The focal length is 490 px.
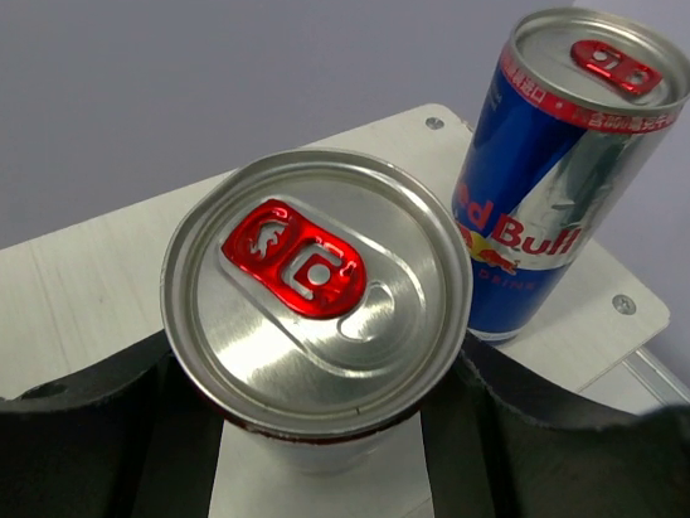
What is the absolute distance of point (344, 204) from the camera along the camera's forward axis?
0.093 m

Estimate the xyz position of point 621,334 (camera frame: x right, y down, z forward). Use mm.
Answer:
(135, 37, 238)

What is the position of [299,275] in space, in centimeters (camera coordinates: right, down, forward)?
(-0.8, 0.3, 8.9)

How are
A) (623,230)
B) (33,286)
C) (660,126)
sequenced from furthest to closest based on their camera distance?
1. (623,230)
2. (33,286)
3. (660,126)

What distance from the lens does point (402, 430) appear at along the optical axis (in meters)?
0.203

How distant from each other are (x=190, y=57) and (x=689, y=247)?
0.576 meters

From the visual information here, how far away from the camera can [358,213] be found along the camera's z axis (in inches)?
3.65

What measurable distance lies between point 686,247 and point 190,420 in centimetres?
64.4

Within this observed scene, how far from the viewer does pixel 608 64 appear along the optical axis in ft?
0.437

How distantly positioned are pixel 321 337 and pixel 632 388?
25.22 inches

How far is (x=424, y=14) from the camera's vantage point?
451 millimetres

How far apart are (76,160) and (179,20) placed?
0.431ft

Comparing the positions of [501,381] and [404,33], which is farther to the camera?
[404,33]

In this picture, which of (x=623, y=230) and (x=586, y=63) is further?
(x=623, y=230)

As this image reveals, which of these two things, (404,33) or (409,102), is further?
(409,102)

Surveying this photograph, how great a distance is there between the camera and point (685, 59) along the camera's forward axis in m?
0.135

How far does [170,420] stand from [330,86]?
412 millimetres

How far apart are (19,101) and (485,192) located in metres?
0.312

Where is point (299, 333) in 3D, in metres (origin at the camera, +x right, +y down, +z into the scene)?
(-0.008, 0.013, 0.086)

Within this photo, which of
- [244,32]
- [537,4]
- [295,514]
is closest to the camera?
[295,514]

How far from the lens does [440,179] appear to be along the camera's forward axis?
29.2 cm

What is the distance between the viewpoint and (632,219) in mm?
617

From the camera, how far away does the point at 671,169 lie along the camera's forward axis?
0.551 meters
